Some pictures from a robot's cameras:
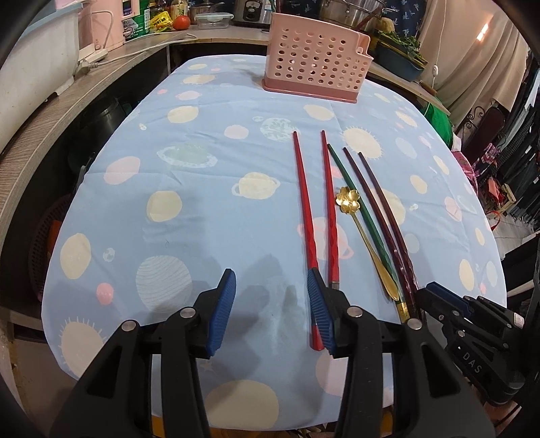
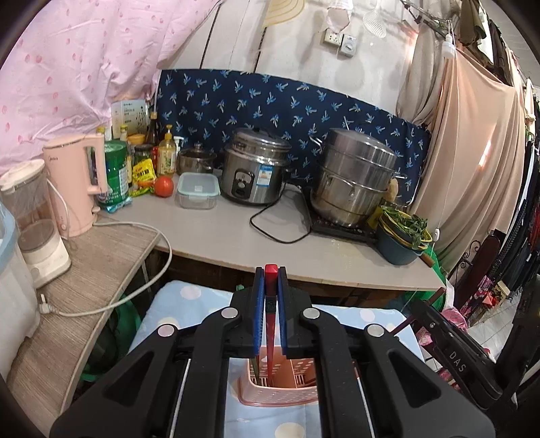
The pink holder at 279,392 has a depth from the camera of 19.4 centimeters.
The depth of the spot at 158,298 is 39.9 centimeters.
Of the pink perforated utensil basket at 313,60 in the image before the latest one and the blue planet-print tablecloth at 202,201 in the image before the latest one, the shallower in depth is the blue planet-print tablecloth.
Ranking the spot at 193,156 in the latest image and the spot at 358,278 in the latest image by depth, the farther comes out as the spot at 193,156 in the latest image.
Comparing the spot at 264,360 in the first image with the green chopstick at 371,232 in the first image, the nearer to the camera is the spot at 264,360 in the first image.
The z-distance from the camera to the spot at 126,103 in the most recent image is 63.3 centimeters.
